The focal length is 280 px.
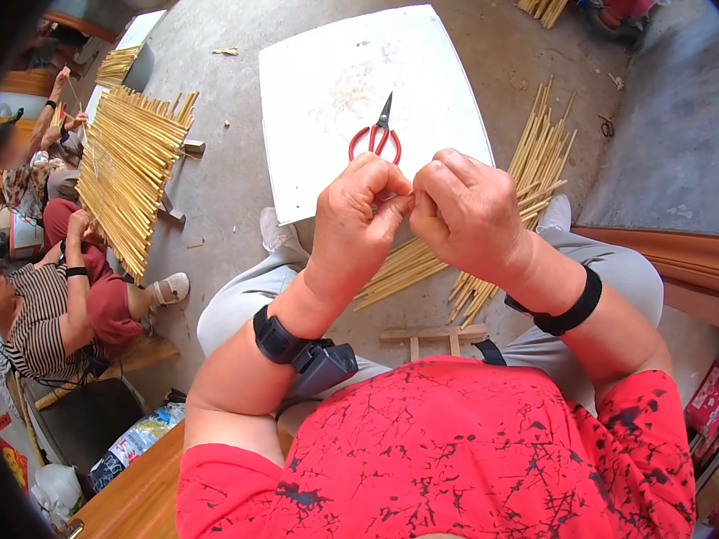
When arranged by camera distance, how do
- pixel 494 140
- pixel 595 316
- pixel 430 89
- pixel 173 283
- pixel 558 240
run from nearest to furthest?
pixel 595 316 → pixel 430 89 → pixel 558 240 → pixel 494 140 → pixel 173 283

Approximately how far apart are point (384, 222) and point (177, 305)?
0.993m

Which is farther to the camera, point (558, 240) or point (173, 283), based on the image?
point (173, 283)

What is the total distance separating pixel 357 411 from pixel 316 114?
0.485 m

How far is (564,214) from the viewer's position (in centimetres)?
56.7

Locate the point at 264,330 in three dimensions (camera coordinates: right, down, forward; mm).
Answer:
(-84, 53, 229)

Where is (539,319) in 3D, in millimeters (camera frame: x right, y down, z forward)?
(166, 47, 213)

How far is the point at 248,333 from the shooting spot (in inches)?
9.36

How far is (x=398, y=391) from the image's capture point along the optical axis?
23.5 centimetres

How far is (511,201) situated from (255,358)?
24.6 cm

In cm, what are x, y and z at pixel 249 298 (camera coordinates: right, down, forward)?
(-14.2, 3.7, 33.5)

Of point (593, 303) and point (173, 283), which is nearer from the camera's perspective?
point (593, 303)

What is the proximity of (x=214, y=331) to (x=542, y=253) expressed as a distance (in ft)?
1.144

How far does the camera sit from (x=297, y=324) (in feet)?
0.725

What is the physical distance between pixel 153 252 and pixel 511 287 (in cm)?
112.1

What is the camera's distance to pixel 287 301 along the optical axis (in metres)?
0.228

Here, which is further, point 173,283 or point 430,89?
point 173,283

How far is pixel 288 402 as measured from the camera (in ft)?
1.022

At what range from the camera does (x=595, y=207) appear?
1.708 feet

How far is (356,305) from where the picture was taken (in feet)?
2.423

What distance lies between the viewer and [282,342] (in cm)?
22.2

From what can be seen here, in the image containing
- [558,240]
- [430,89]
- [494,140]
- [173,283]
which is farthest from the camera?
[173,283]

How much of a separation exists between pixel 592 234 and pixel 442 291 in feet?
1.378
